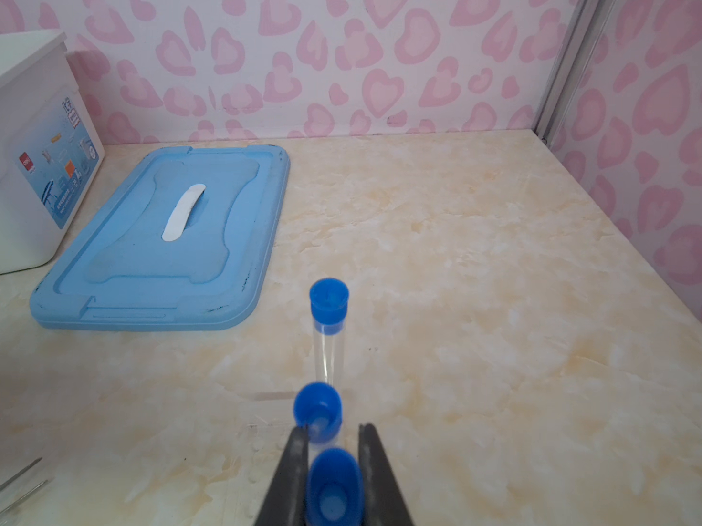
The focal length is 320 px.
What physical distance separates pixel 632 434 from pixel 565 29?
0.55m

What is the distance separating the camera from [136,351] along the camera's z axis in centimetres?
29.2

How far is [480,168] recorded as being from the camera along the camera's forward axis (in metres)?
0.50

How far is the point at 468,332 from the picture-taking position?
311 mm

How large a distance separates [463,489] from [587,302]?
22.0cm

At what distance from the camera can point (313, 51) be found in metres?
0.52

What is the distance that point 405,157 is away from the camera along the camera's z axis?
52.7 centimetres

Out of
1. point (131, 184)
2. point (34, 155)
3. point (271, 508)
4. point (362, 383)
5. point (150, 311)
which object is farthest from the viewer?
point (131, 184)

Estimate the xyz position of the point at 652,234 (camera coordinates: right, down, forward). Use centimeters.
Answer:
(38.0, -3.4, 43.3)

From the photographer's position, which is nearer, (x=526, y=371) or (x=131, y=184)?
(x=526, y=371)

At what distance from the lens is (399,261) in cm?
37.2

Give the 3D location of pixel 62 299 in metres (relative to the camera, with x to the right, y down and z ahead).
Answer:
(-0.296, 0.035, 0.310)

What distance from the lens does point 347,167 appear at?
50.8 cm

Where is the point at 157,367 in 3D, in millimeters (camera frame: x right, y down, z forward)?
(-177, 90, 282)

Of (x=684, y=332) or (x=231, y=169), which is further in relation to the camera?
(x=231, y=169)

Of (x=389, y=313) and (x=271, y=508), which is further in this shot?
(x=389, y=313)

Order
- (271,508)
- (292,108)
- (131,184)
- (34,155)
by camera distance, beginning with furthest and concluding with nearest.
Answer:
(292,108), (131,184), (34,155), (271,508)

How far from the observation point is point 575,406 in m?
0.27

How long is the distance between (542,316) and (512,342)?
0.04 metres

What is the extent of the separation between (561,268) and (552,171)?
195 millimetres

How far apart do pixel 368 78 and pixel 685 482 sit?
1.896 ft

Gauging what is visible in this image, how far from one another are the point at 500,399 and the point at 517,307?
0.10 meters

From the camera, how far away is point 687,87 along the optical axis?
390 mm
